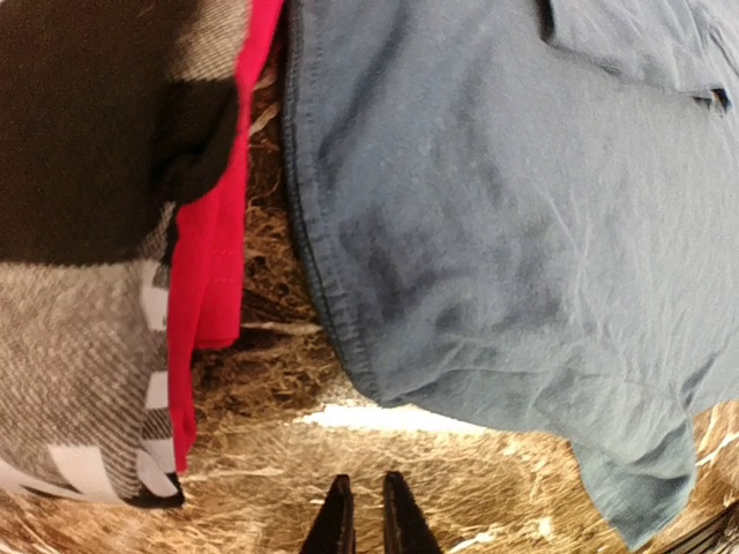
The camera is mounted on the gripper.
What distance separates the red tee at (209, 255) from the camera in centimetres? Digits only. 8.4
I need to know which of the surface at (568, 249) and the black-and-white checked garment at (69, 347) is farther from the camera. surface at (568, 249)
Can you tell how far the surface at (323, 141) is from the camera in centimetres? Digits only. 11.9
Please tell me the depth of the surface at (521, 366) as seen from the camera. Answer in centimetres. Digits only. 13.5
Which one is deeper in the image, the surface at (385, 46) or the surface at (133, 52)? surface at (385, 46)
